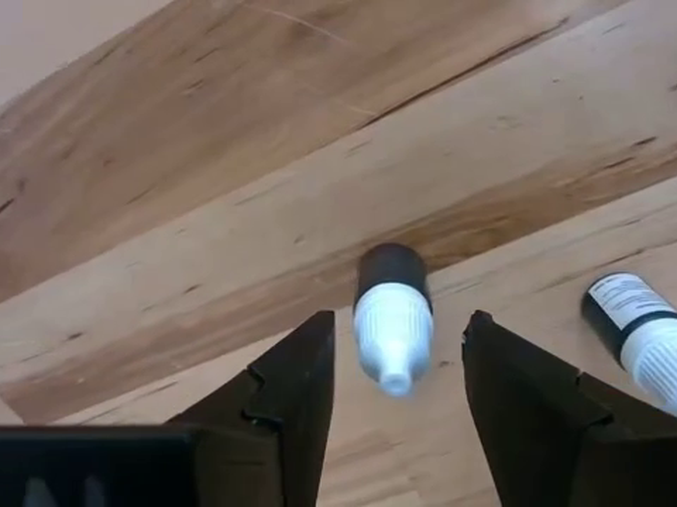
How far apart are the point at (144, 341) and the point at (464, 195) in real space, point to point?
Straight line: 10.5 cm.

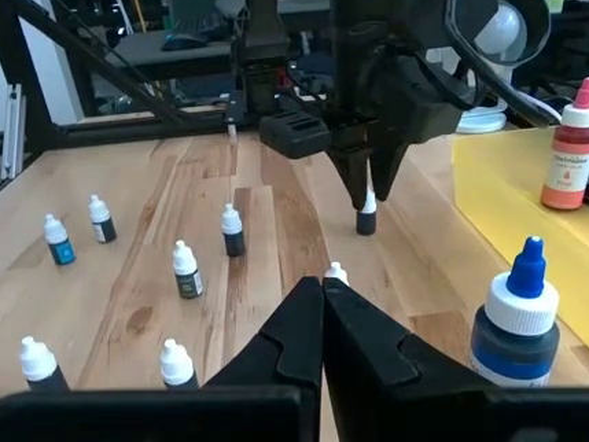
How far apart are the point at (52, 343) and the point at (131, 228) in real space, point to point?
Straight line: 16.7 cm.

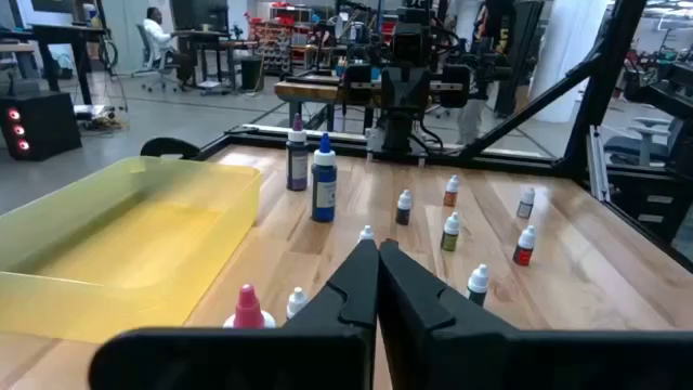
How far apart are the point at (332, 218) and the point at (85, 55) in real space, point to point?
Straight line: 471.4 cm.

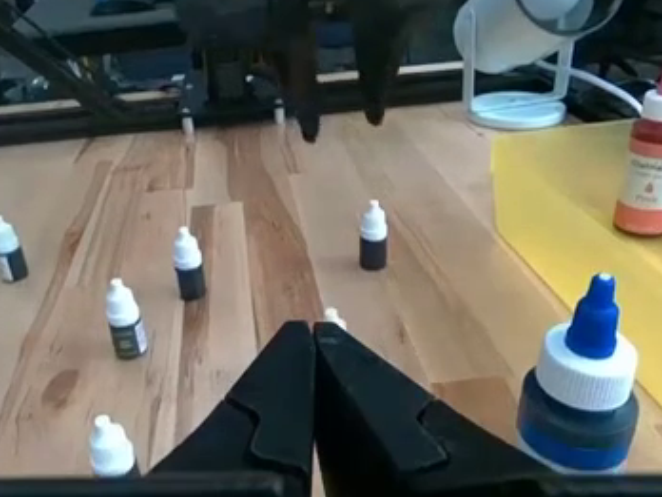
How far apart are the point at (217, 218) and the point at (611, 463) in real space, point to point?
Straight line: 36.5 cm.

